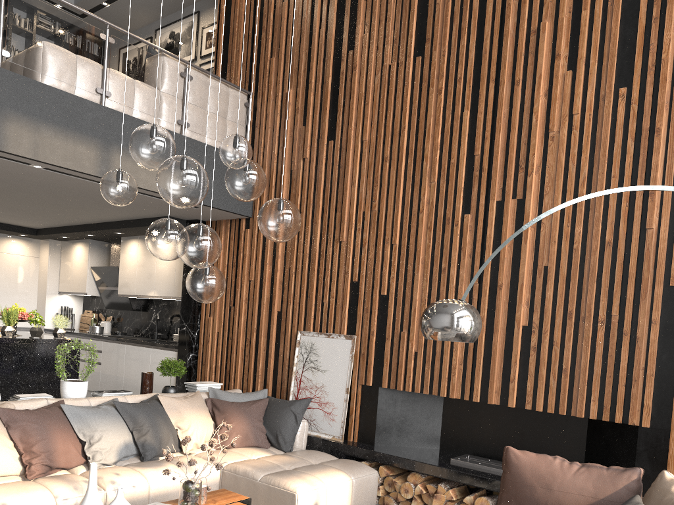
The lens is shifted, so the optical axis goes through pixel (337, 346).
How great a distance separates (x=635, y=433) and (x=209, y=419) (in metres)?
3.38

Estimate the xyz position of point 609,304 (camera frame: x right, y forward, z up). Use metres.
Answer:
(1.92, 4.05, 0.30)

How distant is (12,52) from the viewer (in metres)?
4.38

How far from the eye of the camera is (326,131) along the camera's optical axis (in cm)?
567

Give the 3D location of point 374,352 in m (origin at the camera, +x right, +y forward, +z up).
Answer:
(0.35, 5.28, -0.06)

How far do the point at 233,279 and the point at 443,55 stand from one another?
3108 mm

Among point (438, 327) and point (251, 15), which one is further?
point (251, 15)

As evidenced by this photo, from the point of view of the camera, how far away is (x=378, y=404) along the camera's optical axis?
5271 millimetres

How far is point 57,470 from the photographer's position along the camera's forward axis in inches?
156

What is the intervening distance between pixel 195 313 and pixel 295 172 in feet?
6.78

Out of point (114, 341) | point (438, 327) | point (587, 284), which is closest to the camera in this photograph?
point (438, 327)

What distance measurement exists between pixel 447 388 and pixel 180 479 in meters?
2.25

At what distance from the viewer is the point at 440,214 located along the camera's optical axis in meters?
4.88

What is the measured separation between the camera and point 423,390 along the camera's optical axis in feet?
16.3

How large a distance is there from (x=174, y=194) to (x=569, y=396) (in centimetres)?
311

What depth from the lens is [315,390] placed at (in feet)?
18.4

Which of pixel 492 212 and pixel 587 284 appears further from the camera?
pixel 492 212

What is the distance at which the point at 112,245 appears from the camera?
8.52 m

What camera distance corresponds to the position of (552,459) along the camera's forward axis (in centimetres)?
331

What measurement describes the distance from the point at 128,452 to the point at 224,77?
14.9 ft

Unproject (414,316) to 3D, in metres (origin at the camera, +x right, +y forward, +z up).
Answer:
(0.68, 4.99, 0.26)

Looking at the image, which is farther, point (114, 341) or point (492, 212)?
point (114, 341)

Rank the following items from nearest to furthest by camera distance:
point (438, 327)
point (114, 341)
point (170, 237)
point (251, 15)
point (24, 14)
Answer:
point (438, 327), point (170, 237), point (24, 14), point (251, 15), point (114, 341)
